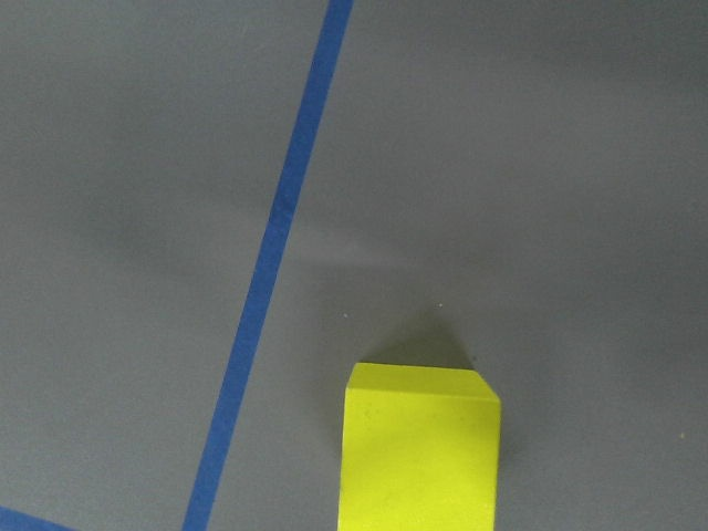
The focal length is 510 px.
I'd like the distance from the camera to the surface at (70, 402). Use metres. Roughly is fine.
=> 0.22m.
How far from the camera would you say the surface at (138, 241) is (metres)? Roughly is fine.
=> 0.22m.
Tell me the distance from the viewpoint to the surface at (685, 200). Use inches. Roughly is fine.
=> 8in.
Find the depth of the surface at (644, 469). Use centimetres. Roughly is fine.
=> 21cm.
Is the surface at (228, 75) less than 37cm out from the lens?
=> Yes.
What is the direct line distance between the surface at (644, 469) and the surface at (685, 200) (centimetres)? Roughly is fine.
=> 11cm.
